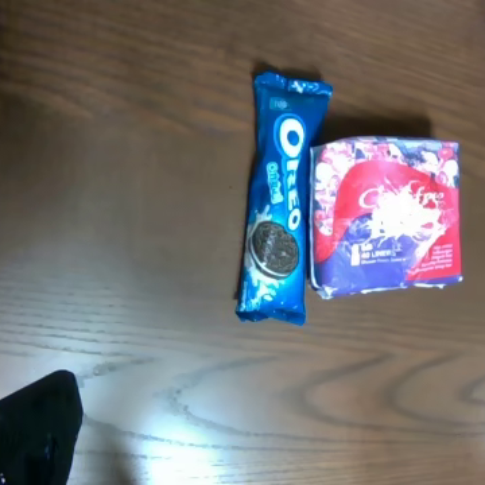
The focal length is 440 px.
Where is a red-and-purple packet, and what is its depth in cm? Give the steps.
Position in the image: (384, 179)
Endpoints: (383, 138), (387, 289)
Apparent span = sqrt((387 - 383)^2 + (289 - 138)^2) = 151 px
Physical span: about 11.9 cm
Distance = focal length * physical span / apparent span = 440 * 11.9 / 151 = 34.7 cm
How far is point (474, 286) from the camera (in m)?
0.450
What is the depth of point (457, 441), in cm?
46.4
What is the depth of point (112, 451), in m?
0.346
